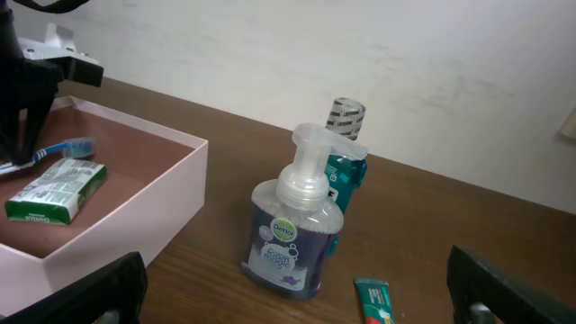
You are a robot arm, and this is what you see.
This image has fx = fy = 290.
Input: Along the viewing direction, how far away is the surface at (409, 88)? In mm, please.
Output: The surface at (409, 88) sits about 558 mm away.
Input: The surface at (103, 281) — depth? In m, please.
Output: 0.073 m.
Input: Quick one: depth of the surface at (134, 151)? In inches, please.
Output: 14.4 in or so.
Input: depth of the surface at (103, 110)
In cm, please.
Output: It's roughly 35.1 cm from the lens.
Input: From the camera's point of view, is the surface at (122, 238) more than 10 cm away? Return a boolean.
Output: True
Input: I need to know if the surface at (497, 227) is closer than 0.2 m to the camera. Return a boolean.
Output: False
